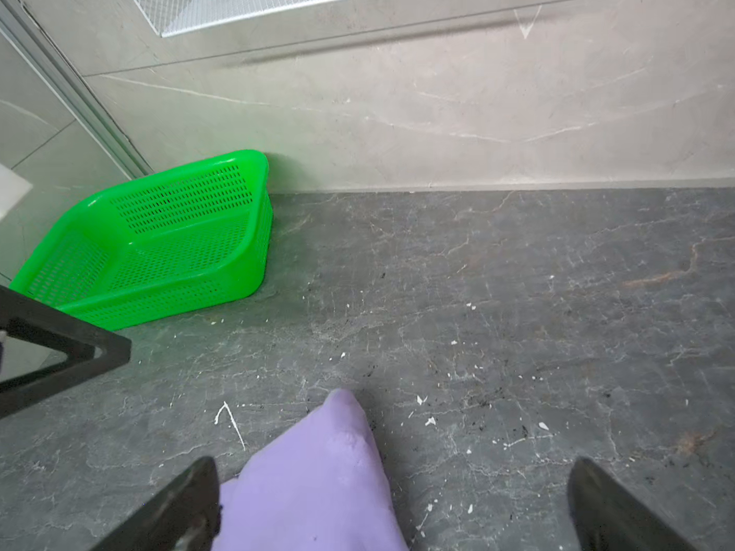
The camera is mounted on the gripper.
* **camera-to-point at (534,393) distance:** 0.353 m.
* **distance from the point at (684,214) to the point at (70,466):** 0.825 m.
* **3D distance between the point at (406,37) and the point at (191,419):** 0.525 m.
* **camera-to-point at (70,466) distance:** 0.453 m.
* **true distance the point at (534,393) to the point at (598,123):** 0.361 m.
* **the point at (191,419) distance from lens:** 0.446 m.
